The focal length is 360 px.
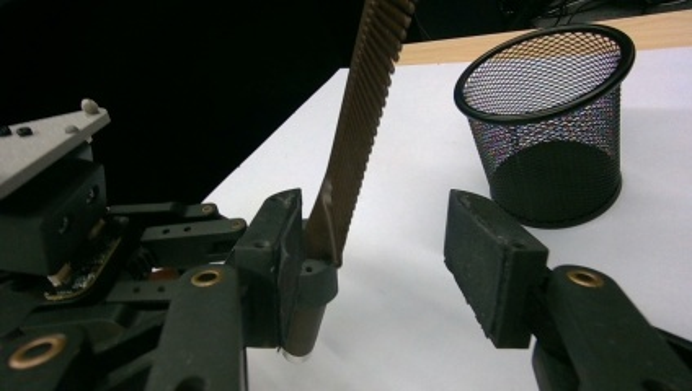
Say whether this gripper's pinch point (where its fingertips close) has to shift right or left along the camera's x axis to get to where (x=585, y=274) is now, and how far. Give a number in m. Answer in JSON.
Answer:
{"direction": "right", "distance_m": 0.037}

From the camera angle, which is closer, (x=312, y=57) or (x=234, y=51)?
(x=234, y=51)

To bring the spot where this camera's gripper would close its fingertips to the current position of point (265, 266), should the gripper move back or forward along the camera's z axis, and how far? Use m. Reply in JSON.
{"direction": "back", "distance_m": 0.044}

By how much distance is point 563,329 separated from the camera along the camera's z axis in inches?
2.35

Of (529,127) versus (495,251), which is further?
(529,127)

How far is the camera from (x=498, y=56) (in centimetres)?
23.4

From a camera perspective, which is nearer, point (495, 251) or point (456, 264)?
point (495, 251)

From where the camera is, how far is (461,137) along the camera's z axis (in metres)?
0.342

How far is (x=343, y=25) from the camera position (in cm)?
148.1

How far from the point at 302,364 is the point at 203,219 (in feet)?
0.458

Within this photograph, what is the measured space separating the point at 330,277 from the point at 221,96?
1184 millimetres

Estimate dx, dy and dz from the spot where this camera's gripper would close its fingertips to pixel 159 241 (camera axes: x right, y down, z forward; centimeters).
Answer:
(-9.7, 1.6, 5.5)

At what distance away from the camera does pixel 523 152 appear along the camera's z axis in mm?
199

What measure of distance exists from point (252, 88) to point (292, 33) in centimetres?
28.1

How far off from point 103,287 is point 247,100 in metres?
1.213

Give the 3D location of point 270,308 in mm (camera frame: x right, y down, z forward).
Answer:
(-15, 23, 71)

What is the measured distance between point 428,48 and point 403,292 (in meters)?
0.431

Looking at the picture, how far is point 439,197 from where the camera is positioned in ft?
0.991

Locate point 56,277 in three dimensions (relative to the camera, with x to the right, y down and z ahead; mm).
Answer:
(-113, 32, 137)

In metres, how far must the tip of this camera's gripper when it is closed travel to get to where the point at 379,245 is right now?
0.190

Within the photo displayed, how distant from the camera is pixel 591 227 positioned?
225 mm

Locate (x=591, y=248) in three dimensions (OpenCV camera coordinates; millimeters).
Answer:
(151, 33, 216)

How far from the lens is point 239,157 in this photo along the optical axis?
129.1cm

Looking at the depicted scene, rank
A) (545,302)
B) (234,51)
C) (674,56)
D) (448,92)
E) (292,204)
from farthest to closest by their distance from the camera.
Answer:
(234,51) → (448,92) → (674,56) → (292,204) → (545,302)

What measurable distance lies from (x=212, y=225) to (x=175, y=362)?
134mm

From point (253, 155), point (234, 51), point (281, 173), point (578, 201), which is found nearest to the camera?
point (578, 201)

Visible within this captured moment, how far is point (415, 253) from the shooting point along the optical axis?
0.275 m
